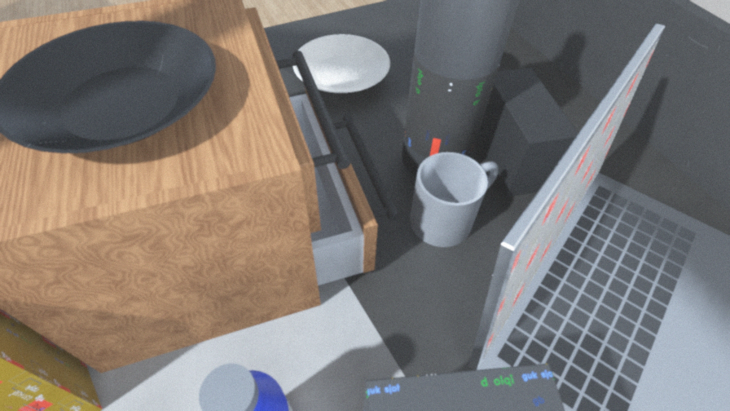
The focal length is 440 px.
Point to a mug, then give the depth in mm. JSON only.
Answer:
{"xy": [452, 187], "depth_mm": 509}

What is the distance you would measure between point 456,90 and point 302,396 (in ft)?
1.059

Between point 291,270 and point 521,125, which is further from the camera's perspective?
point 521,125

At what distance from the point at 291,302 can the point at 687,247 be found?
0.431 meters

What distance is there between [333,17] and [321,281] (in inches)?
20.69

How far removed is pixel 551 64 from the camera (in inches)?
27.55

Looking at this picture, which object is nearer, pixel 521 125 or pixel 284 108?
pixel 284 108

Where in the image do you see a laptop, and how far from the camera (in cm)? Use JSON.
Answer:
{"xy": [612, 285], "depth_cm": 45.0}

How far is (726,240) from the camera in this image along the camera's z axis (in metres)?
0.488

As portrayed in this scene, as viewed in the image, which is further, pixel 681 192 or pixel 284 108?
pixel 681 192

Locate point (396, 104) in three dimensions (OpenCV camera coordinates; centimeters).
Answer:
(4.5, -14.6, 63.4)

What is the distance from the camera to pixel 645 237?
0.486m

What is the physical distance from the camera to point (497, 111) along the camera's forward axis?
0.520 meters

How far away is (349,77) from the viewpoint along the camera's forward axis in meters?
0.664

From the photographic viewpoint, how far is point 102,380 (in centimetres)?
39.7

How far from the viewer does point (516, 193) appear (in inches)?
20.95

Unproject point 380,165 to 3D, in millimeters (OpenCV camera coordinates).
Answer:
(20, -51, 562)

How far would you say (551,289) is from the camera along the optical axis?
1.464 ft

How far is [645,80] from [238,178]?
0.554m

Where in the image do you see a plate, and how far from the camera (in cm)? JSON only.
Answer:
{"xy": [104, 86], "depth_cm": 32.1}
